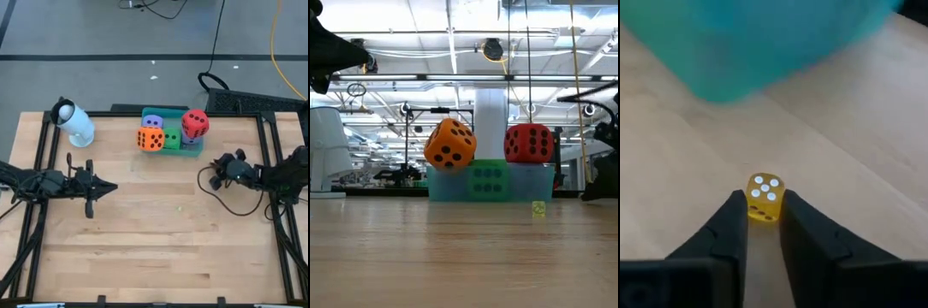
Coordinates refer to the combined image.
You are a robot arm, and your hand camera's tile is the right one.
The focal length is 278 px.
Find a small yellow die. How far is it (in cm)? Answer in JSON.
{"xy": [763, 196], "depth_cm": 10.0}
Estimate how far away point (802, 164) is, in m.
0.132
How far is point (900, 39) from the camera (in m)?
0.208
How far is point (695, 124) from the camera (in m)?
0.141
